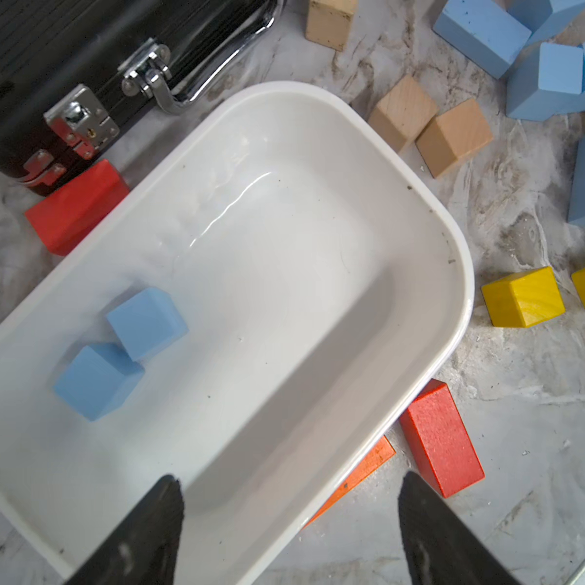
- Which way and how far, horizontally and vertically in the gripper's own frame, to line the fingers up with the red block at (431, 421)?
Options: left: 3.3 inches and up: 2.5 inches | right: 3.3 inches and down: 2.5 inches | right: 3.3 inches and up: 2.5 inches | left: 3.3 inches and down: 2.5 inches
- right: 3.3 inches and down: 2.5 inches
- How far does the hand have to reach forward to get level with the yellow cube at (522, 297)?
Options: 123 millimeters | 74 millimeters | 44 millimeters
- 123 millimeters
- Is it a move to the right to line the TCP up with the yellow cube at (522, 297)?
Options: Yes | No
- Yes
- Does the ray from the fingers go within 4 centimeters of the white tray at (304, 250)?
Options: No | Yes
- Yes
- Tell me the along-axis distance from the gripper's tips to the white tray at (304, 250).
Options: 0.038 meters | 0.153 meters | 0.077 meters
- 0.153 meters
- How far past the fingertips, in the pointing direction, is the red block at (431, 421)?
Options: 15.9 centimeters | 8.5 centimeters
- 8.5 centimeters
